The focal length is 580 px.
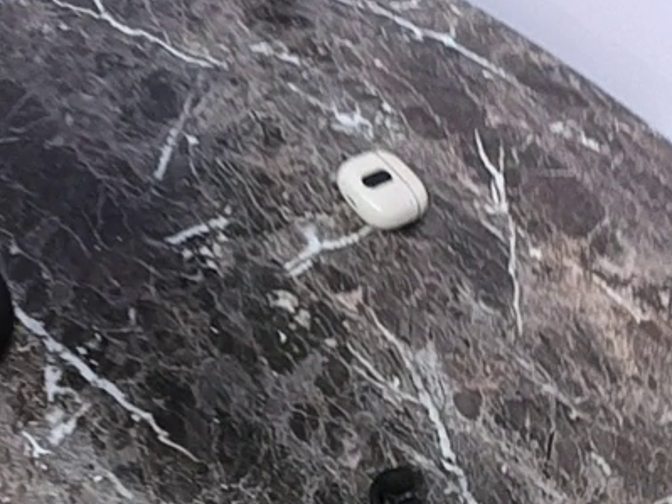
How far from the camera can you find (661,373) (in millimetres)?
305

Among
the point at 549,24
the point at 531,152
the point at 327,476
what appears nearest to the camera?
the point at 327,476

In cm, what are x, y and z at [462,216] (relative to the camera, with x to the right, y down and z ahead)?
(8.0, -2.3, 36.2)

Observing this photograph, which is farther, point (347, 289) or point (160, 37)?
point (160, 37)

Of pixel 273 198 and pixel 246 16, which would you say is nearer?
pixel 273 198

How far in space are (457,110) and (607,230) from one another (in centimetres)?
14.5

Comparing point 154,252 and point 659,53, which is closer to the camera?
point 154,252

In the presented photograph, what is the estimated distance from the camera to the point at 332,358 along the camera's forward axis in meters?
0.291

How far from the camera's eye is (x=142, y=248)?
0.321 metres

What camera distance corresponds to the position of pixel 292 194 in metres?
0.357

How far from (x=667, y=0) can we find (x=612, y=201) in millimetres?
206

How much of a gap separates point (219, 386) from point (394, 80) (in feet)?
0.943

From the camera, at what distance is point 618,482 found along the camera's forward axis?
0.261m

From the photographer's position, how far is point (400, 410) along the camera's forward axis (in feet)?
0.907

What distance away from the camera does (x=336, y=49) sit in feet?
1.530

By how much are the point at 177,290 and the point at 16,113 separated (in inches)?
8.65

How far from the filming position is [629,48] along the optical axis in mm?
473

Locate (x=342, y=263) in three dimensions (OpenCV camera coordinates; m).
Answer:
(0.004, 0.007, 0.329)

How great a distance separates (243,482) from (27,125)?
30.5 centimetres

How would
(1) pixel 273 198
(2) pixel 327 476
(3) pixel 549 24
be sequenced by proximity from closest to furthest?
(2) pixel 327 476 → (1) pixel 273 198 → (3) pixel 549 24

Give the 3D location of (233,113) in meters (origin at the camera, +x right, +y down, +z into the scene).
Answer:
(-0.073, -0.100, 0.402)

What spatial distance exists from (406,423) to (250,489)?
82 mm

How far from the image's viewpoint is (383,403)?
27.8cm
